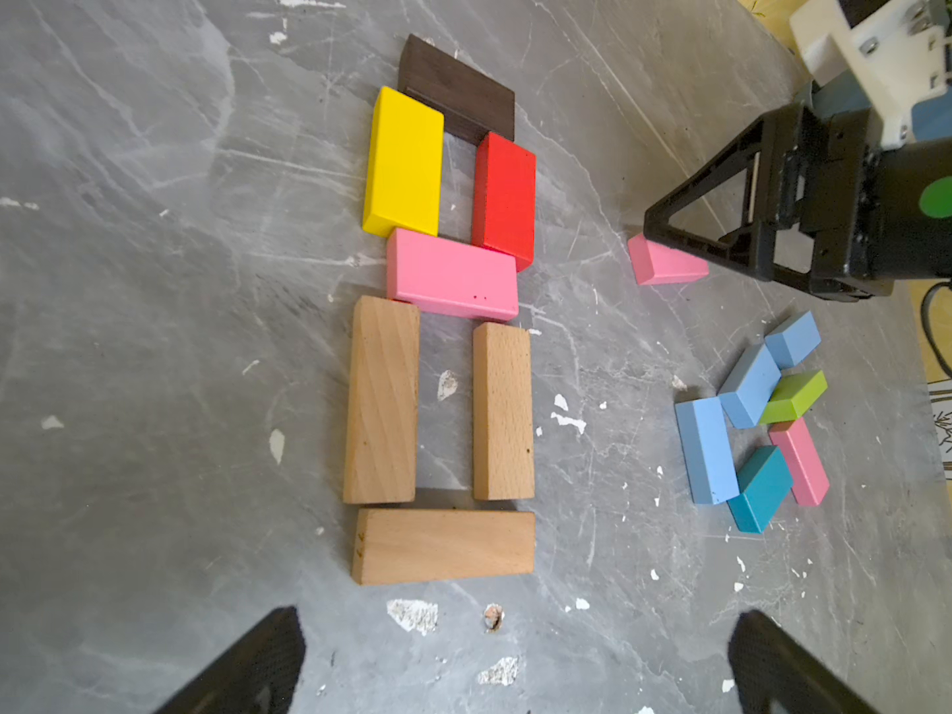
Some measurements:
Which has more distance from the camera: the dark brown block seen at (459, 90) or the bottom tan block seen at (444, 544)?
The dark brown block
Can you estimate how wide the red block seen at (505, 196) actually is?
3.2 cm
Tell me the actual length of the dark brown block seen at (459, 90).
6.2 cm
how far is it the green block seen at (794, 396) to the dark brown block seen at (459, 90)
28.3 cm
